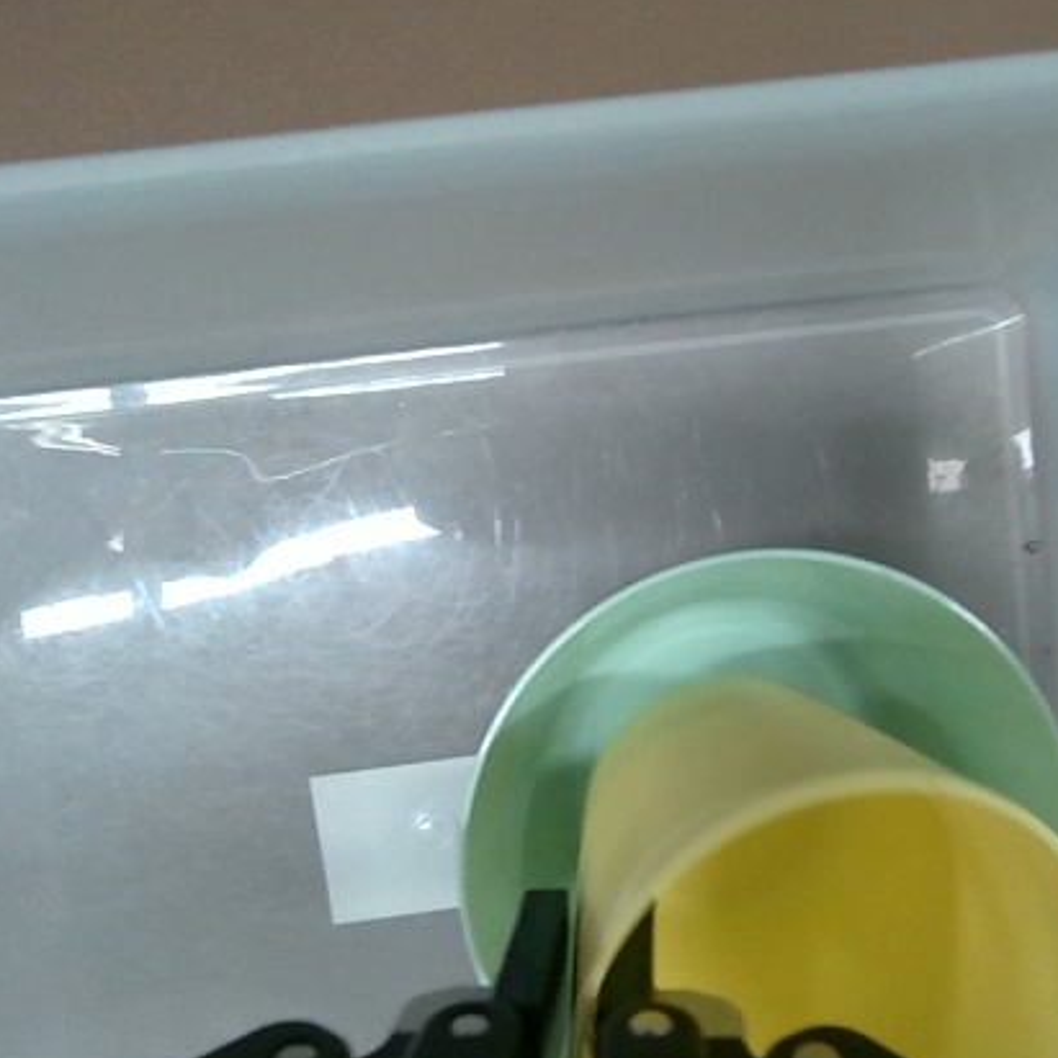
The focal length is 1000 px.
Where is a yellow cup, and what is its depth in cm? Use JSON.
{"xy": [858, 925], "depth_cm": 20.0}
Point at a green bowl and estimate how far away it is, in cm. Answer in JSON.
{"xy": [781, 655], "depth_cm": 22.0}
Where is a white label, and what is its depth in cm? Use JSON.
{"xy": [387, 843], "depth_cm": 23.3}
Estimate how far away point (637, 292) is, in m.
0.208
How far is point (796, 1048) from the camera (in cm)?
11.1
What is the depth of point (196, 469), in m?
0.221
